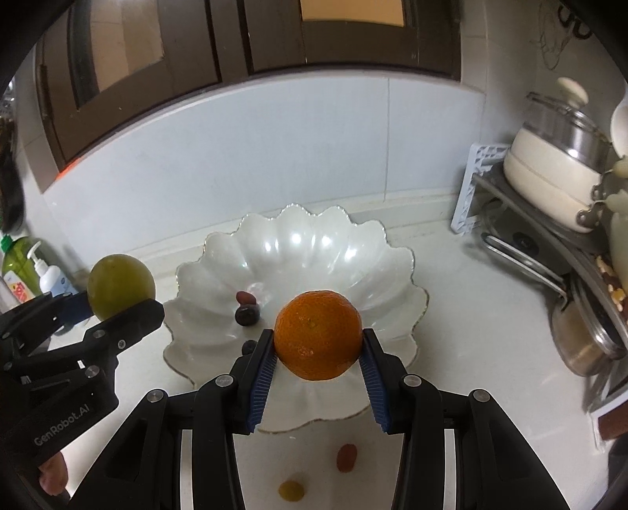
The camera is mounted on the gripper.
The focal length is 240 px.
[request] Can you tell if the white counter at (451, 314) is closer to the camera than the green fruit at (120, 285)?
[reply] No
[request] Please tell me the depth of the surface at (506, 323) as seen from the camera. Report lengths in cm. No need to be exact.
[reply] ~25 cm
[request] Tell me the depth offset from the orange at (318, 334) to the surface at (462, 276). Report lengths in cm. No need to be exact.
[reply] ~21 cm
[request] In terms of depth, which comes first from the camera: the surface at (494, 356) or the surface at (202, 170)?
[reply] The surface at (494, 356)
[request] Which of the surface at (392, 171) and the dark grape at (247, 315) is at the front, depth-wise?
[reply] The dark grape at (247, 315)
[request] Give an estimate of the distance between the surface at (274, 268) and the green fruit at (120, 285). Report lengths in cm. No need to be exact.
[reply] ~24 cm
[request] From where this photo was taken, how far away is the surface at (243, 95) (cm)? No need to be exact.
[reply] ~22 cm
